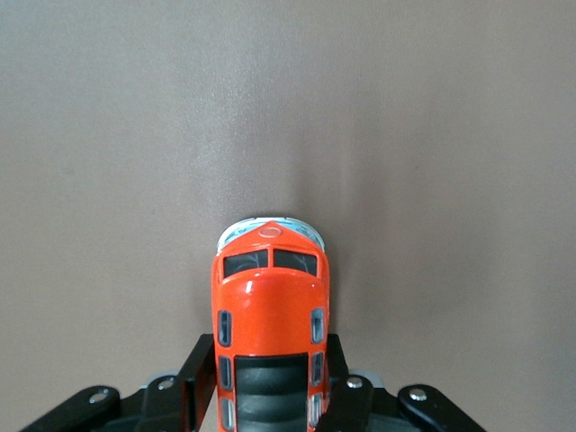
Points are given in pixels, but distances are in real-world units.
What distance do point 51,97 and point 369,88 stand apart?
0.136 meters

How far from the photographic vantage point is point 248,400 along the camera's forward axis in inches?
4.93

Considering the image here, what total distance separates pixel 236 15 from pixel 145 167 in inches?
2.96

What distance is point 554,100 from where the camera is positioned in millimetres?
146

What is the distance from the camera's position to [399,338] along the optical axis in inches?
6.61

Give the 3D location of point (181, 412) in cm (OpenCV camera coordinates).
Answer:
(-3.0, 5.3, 9.6)

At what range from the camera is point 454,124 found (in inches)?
5.88

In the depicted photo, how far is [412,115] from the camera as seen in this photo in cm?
14.9

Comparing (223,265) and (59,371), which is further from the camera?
(59,371)

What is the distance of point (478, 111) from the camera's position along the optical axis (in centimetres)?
14.8

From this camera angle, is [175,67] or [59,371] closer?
[175,67]

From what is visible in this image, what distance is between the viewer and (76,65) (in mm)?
147

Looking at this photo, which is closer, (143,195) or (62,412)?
(62,412)

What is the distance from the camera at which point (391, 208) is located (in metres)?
0.157

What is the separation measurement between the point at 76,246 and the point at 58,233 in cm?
1.0

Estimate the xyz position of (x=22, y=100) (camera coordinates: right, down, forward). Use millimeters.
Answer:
(-116, -52, 149)

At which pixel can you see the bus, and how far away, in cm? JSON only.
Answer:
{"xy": [271, 307], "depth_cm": 12.4}

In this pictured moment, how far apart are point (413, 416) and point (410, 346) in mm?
74
